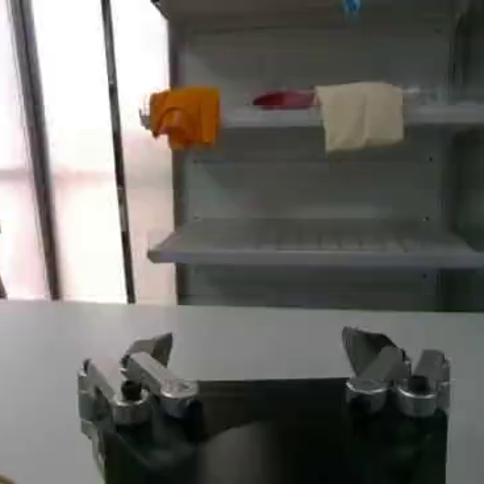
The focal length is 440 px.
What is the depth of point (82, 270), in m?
1.956
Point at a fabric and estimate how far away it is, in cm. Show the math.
Pixel: (359, 104)
Endpoints: (322, 119), (401, 111)
Size in the image = sqrt((401 - 322)^2 + (119 - 111)^2) = 79 px
Real size ≈ 18.8 cm
Depth = focal length * real size / size in the image = 440 * 18.8 / 79 = 104.7 cm
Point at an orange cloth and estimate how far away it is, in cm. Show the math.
Pixel: (184, 108)
Endpoints: (150, 117), (218, 117)
Size in the image = 218 - 150 = 68 px
Real size ≈ 18.3 cm
Depth = focal length * real size / size in the image = 440 * 18.3 / 68 = 118.4 cm
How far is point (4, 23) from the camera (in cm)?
175.4
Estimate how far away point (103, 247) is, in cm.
191.1
